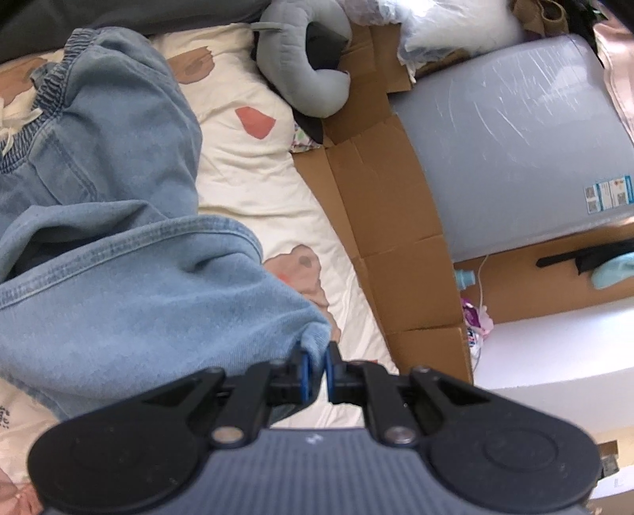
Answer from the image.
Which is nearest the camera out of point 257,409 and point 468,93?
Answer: Point 257,409
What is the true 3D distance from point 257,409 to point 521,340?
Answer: 97.7 centimetres
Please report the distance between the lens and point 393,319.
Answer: 71.5 centimetres
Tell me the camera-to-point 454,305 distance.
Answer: 61.9 centimetres
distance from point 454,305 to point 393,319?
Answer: 16.4 centimetres
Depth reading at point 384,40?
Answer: 49.6 centimetres
